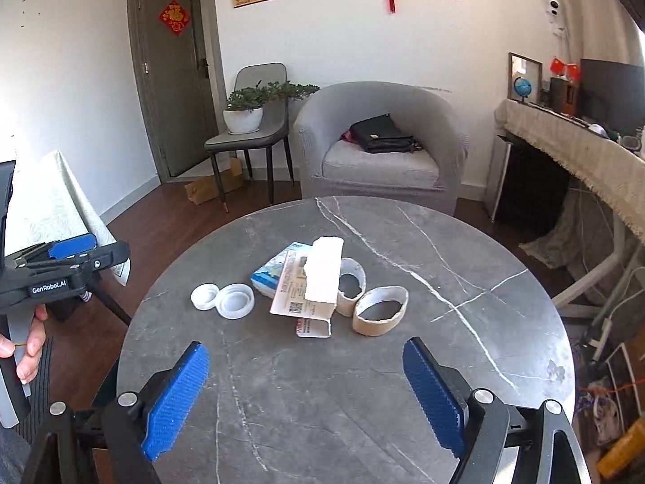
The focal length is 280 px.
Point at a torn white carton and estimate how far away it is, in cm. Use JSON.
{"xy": [306, 310], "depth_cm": 22.7}
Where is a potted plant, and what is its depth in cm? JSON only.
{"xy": [244, 107], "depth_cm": 117.1}
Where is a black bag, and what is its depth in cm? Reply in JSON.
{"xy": [378, 134], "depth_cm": 115.7}
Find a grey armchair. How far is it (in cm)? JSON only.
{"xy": [333, 166], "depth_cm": 104.9}
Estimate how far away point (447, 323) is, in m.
0.232
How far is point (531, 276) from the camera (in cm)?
26.1
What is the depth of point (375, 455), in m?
0.152
